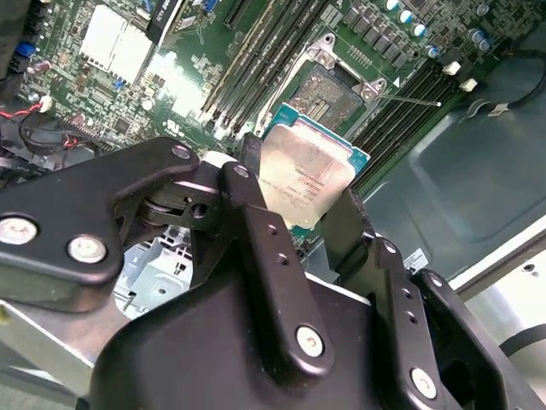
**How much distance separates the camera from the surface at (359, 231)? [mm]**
about 129 mm

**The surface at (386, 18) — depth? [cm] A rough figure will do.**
about 25 cm

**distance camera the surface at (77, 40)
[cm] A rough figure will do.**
about 26 cm

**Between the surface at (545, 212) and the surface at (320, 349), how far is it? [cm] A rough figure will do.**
about 16 cm

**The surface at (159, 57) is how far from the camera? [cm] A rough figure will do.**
about 27 cm

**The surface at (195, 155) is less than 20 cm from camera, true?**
yep

